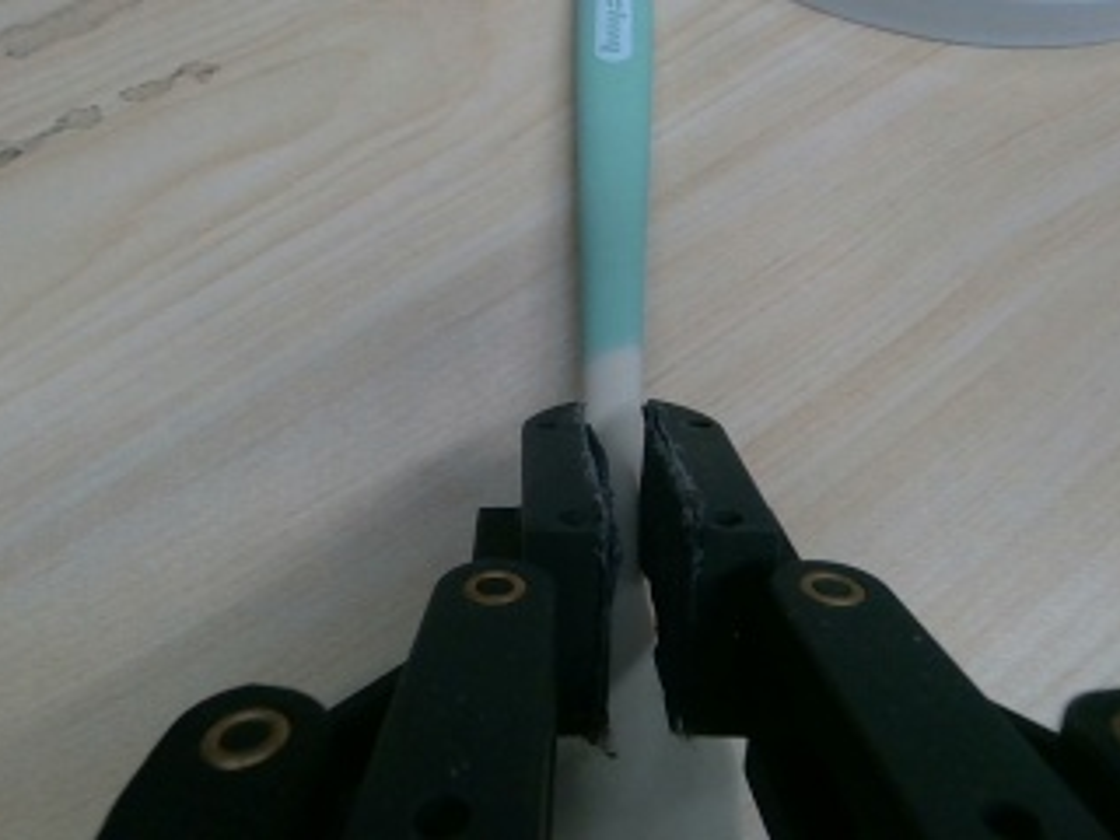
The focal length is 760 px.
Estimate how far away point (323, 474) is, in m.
0.122
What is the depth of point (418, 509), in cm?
12.2
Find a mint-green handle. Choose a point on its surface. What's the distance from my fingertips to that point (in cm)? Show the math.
Where the fingertips would meet: at (614, 470), depth ~ 11.4 cm
Mint-green handle: at (607, 278), depth ~ 13.3 cm
Ahead = object depth - fingertip depth = 13.3 - 11.4 = 1.9 cm
Right of the fingertips ~ 0.0 cm
Down from the fingertips ~ -3.2 cm
Distance = sqrt(ahead**2 + right**2 + down**2) = sqrt(1.9**2 + 0.0**2 + (-3.2)**2) = 3.7 cm
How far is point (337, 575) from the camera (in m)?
0.117
